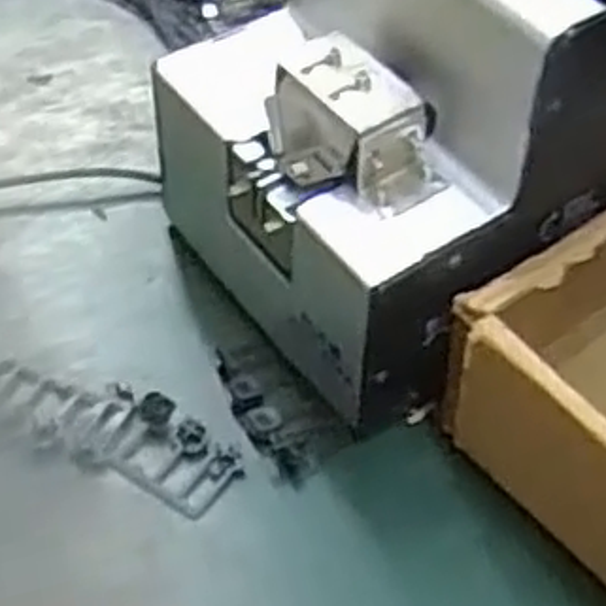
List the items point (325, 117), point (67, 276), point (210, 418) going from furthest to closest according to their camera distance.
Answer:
point (67, 276), point (210, 418), point (325, 117)

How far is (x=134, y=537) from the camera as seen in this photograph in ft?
1.211

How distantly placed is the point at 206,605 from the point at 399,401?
0.090 metres

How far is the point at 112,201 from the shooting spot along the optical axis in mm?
464

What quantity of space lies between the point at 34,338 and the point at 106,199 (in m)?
0.073

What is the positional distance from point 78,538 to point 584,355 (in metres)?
0.182

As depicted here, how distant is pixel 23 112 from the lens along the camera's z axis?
1.646 feet

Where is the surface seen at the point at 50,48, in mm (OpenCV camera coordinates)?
(-115, -115, 529)

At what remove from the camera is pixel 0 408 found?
39.7cm

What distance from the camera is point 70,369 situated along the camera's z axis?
1.341 feet

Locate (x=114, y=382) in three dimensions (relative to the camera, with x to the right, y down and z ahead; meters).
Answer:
(-0.064, 0.026, 0.403)

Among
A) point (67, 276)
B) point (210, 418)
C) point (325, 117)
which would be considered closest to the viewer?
point (325, 117)

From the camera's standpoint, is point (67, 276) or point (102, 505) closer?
point (102, 505)

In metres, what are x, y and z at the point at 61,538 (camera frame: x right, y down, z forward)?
(-0.073, 0.071, 0.368)

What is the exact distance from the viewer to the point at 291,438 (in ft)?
1.287

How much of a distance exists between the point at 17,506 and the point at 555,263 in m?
0.183

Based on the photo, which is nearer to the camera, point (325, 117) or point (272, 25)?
point (325, 117)

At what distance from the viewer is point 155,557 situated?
14.36 inches

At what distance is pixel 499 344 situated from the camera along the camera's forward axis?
33.7cm

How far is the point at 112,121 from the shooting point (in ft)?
1.613

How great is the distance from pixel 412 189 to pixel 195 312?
0.348ft

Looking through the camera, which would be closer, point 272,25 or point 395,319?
point 395,319

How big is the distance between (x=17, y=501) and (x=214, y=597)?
2.74 inches
